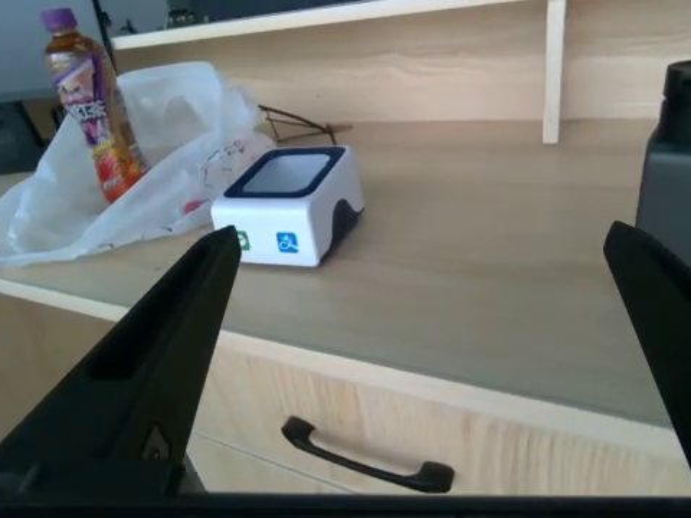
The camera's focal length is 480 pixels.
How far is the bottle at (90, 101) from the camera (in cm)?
54.1
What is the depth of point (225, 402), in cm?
39.9
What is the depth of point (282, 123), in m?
0.836
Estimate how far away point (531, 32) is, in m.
0.604
